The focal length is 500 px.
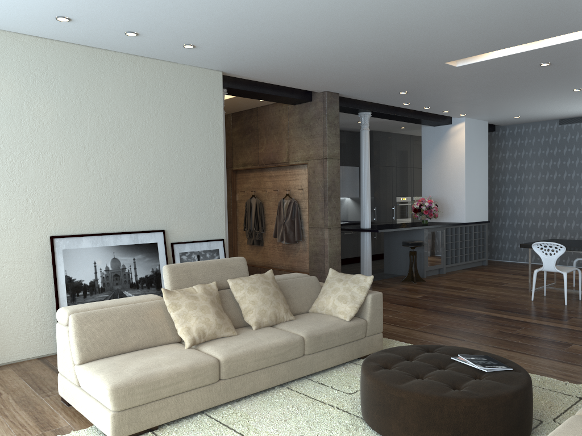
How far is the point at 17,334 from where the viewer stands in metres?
4.61

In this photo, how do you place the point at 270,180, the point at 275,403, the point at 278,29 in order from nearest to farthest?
the point at 275,403 < the point at 278,29 < the point at 270,180

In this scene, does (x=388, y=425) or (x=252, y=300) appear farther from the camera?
(x=252, y=300)

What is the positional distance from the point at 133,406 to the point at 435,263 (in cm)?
721

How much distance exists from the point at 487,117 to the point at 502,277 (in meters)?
3.17

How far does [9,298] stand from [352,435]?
334cm

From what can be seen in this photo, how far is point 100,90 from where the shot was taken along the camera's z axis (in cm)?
507

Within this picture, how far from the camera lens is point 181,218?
571 cm

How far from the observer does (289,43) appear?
501 centimetres

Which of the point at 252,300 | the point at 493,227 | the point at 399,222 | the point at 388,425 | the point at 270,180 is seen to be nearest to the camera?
the point at 388,425

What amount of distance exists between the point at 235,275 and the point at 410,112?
233 inches

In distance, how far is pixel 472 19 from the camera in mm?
4394

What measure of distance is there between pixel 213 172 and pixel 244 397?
9.93 ft

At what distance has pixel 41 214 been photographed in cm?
472

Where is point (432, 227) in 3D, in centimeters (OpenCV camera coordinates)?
(255, 17, 910)

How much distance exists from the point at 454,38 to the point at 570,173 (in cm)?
663

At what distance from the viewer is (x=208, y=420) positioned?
3277 millimetres

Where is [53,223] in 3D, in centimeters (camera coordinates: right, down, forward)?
(-226, 5, 480)

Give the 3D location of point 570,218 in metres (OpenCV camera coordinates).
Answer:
(5.63, 0.02, 10.14)

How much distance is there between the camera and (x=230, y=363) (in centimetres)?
349

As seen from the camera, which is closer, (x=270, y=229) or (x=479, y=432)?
(x=479, y=432)

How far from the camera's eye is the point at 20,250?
4.61 meters

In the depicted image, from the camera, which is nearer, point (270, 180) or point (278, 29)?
point (278, 29)
